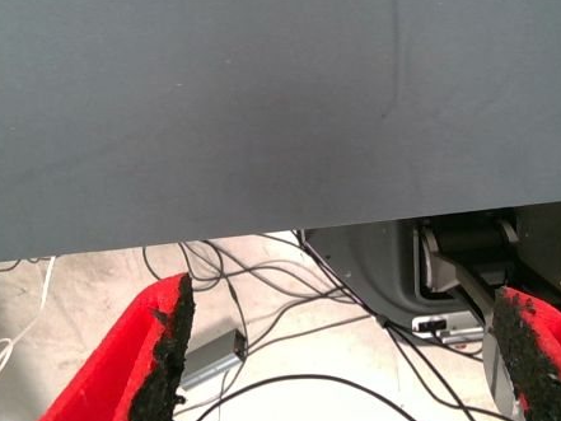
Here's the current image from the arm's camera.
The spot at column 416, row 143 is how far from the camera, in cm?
Depth: 28.1 cm.
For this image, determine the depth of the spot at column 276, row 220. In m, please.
Looks like 0.309 m.
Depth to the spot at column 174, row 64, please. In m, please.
Around 0.261 m.
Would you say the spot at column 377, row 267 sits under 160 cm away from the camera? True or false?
true
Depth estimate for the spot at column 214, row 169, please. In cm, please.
The camera is 29.3 cm from the spot at column 214, row 169.
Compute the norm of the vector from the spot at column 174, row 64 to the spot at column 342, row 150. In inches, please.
approx 4.1 in
